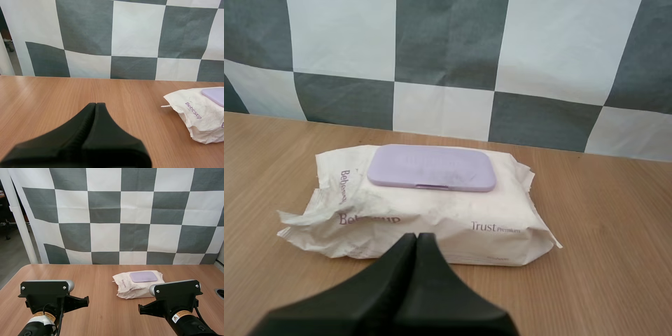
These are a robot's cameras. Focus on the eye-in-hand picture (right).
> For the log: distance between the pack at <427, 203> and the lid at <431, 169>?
It's about 1.4 inches.
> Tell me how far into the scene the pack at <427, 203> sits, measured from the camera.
The pack at <427, 203> sits about 8.4 inches away.
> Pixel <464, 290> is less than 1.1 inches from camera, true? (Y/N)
N
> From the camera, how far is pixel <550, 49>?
That's 14.5 inches.
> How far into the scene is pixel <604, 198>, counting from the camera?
It's 13.5 inches away.
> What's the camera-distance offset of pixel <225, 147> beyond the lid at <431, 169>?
Around 5.4 inches deeper.
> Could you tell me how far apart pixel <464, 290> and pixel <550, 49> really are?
~15.1 inches
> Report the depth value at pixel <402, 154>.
10.1 inches.
